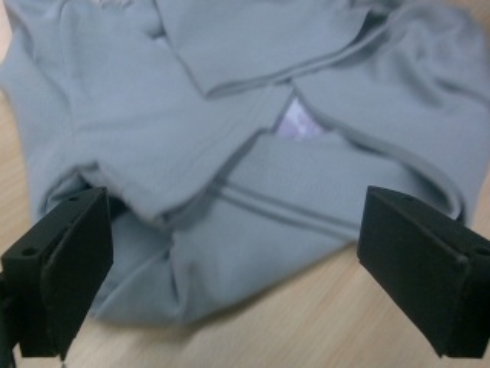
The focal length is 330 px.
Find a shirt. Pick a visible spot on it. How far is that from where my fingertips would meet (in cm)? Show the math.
Where the fingertips would meet: at (230, 206), depth ≈ 11.4 cm
Shirt: at (245, 154), depth ≈ 15.4 cm
Ahead = object depth − fingertip depth = 15.4 − 11.4 = 4.0 cm
Right of the fingertips ≈ 1.0 cm
Down from the fingertips ≈ -2.1 cm
Total distance = √(ahead² + right² + down²) = √(4.0² + 1.0² + (-2.1)²) = 4.6 cm
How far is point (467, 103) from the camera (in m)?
0.180
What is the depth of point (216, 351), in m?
0.125
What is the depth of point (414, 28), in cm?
21.8
